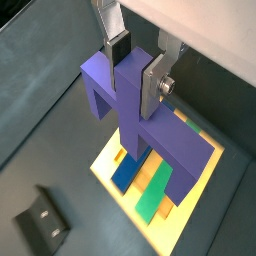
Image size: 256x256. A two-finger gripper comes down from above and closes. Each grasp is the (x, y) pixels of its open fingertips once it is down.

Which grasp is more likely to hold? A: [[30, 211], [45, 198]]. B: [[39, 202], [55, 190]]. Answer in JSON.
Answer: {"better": "B", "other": "finger_hits_object"}

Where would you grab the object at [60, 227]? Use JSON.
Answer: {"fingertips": [[46, 215], [61, 199]]}

